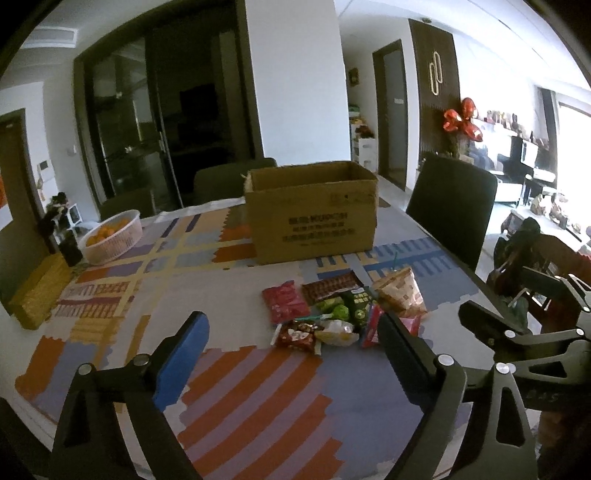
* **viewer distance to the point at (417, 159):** 2241 millimeters
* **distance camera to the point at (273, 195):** 358 millimeters
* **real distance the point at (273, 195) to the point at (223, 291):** 189 millimeters
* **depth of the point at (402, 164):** 2901 millimeters
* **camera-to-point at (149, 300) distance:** 378 millimeters
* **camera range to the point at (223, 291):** 387 millimeters
